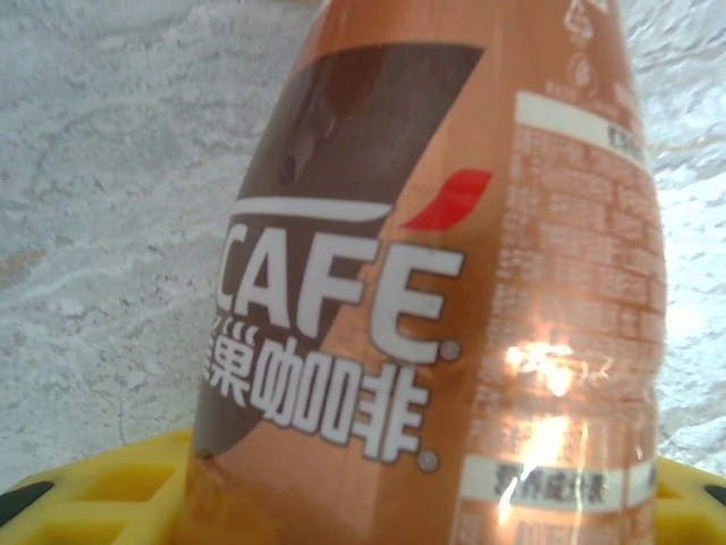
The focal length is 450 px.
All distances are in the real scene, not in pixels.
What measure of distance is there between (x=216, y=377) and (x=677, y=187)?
10.5 cm

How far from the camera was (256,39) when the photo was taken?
0.312ft

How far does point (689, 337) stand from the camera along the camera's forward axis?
104mm

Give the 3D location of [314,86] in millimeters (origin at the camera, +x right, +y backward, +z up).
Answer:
(-7, -60, 25)

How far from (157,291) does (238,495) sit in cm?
6.0

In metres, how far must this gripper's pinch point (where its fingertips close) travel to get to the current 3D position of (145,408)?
0.053

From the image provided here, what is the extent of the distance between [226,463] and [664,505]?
5.7 cm

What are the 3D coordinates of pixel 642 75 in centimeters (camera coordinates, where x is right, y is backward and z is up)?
(6.1, -9.8, 4.4)

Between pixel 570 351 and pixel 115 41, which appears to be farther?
pixel 115 41

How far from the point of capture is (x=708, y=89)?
0.098 metres

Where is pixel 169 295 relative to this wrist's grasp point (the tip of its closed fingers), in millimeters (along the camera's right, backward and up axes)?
(-46, -7, 30)

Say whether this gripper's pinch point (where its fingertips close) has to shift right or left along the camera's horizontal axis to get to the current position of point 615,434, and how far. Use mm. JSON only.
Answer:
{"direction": "right", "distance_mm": 27}

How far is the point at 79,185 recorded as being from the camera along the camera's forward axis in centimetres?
9.7

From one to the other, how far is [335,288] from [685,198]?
9.2 cm

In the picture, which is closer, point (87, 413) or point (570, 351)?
point (570, 351)

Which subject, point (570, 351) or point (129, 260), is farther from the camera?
point (129, 260)

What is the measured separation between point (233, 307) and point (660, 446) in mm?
107

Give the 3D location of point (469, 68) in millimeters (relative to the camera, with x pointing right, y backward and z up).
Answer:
(12, -53, 24)

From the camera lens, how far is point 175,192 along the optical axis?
0.097 metres

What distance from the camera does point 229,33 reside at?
9.5 centimetres

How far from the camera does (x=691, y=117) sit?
0.099m

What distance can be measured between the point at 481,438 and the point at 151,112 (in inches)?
3.65

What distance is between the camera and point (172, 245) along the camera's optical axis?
9.8 centimetres

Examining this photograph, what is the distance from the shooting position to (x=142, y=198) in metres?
0.097
